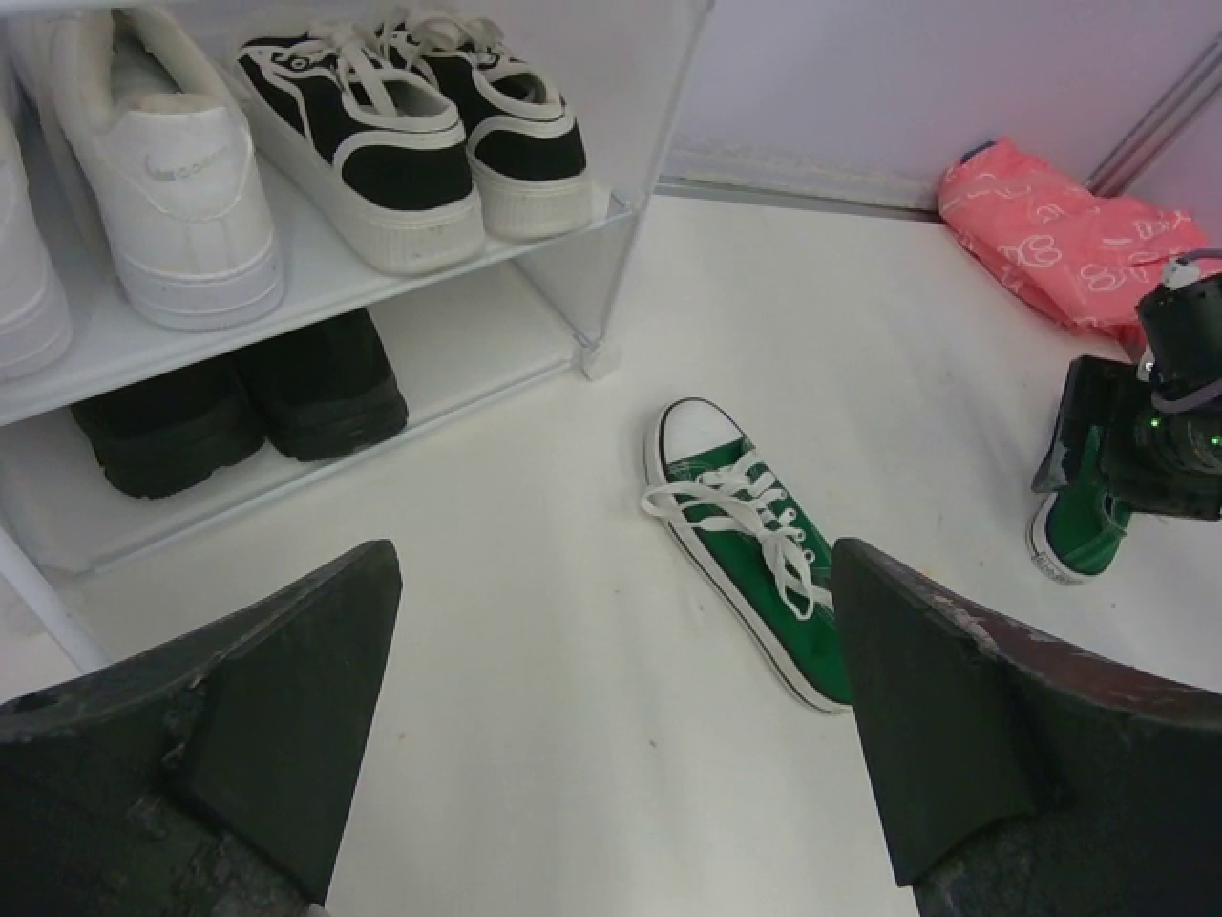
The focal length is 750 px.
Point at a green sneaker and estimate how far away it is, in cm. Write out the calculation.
Position in the image: (728, 511)
Opposite edges: (718, 589), (806, 518)
Span in pixels = √((806 - 718)² + (589 - 518)²) = 113 px
Real span ≈ 8.0 cm
Distance from the camera = focal length × real span / span in pixels = 750 × 8.0 / 113 = 53.1 cm
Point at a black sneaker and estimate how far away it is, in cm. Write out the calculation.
Position in the image: (319, 381)
Opposite edges: (262, 415), (388, 364)
Span in pixels = √((388 - 262)² + (415 - 364)²) = 136 px
Real span ≈ 8.3 cm
Distance from the camera = focal length × real span / span in pixels = 750 × 8.3 / 136 = 45.8 cm
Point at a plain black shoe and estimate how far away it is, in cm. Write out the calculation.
Position in the image: (163, 430)
Opposite edges: (98, 459), (246, 403)
Span in pixels = √((246 - 98)² + (459 - 403)²) = 158 px
Real span ≈ 8.8 cm
Distance from the camera = focal length × real span / span in pixels = 750 × 8.8 / 158 = 41.8 cm
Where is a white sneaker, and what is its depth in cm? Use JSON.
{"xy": [149, 119], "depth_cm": 28.7}
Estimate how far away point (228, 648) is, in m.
0.091
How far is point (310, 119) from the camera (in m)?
0.408
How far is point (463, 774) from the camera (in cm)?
43.0
